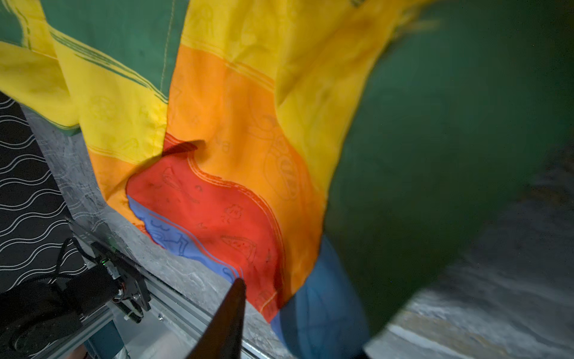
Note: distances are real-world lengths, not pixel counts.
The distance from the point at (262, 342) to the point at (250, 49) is 22.1 centimeters.
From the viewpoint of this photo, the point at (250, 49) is 9.1 centimeters away.
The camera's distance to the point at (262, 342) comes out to 18.6 centimeters.
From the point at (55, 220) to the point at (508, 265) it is 79.1 centimeters.
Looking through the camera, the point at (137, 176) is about 15.3 centimeters away.
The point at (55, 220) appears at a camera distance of 51.4 centimeters.
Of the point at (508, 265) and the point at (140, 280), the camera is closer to the point at (508, 265).
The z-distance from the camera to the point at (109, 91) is 12.9 centimeters.
